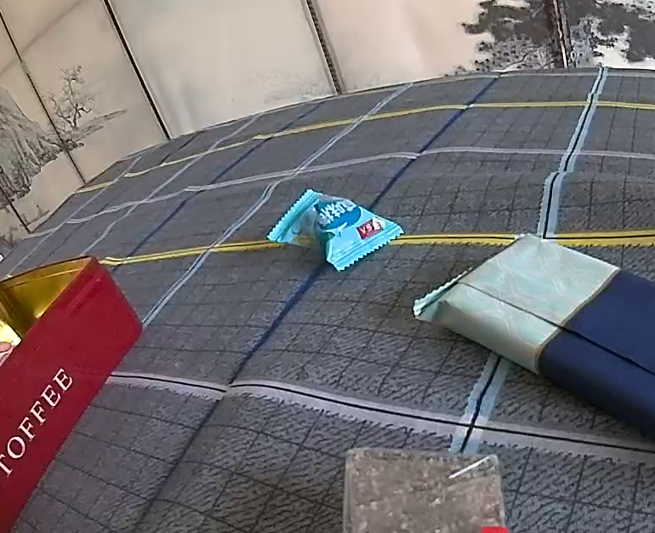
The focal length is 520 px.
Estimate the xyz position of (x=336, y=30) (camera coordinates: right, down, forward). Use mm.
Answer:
(-2, -514, 1049)

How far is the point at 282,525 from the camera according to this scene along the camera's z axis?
0.141 metres

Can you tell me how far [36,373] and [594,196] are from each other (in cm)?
27.2

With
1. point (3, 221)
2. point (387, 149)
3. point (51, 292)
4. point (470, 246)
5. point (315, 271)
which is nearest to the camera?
point (470, 246)

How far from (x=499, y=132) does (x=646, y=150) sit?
106 mm

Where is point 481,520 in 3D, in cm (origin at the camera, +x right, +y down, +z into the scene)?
(3.0, 5.1, 9.2)

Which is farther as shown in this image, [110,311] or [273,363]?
[110,311]

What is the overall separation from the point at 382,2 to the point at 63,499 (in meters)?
1.019

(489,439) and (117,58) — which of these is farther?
(117,58)

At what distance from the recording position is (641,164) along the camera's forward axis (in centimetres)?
25.6

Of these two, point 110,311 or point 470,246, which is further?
point 110,311

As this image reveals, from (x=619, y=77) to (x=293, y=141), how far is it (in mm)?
309

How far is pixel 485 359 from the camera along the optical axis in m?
0.169

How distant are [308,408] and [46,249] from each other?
522 mm

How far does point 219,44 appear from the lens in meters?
1.158

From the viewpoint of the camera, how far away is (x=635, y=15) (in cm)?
73.7

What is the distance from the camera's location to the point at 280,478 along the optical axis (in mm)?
156

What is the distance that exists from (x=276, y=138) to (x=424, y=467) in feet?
1.515

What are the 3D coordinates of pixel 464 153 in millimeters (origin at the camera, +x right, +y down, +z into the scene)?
(84, -76, 327)

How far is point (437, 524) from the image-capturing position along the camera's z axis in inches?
3.70

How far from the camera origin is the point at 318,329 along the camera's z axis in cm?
21.5

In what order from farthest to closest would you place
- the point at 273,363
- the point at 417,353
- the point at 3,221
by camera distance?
the point at 3,221 > the point at 273,363 > the point at 417,353

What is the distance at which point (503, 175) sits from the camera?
0.923 feet
